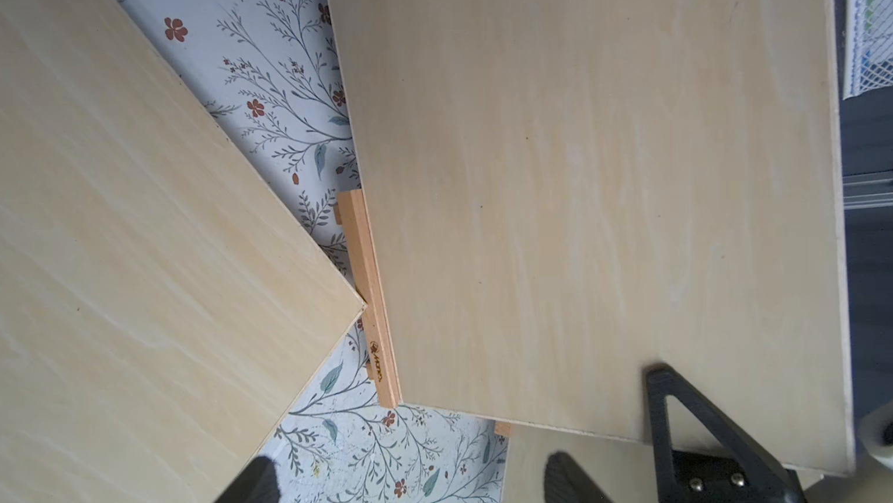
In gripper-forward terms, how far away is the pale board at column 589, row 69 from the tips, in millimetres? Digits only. 177
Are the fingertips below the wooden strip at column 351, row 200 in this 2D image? yes
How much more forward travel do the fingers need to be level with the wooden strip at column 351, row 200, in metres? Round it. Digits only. 0.25
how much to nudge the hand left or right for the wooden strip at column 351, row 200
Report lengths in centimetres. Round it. left by 5
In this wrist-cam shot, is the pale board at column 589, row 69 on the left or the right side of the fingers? right
